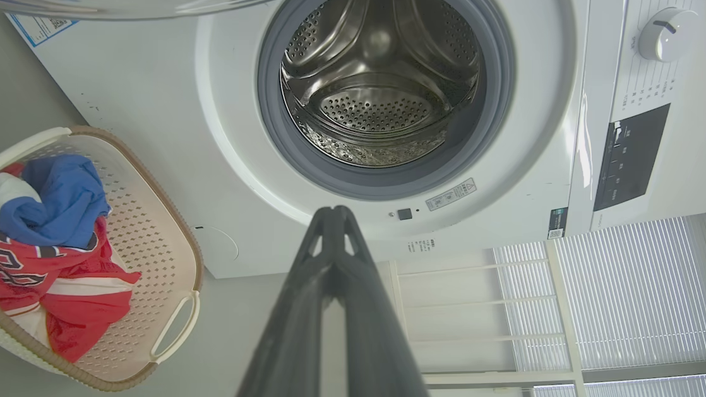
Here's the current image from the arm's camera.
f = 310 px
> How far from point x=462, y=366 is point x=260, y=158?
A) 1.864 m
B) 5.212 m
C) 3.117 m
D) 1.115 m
A) 1.864 m
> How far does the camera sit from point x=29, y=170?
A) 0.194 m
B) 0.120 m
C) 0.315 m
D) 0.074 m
C) 0.315 m
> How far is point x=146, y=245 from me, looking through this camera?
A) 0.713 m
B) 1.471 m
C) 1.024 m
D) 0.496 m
D) 0.496 m
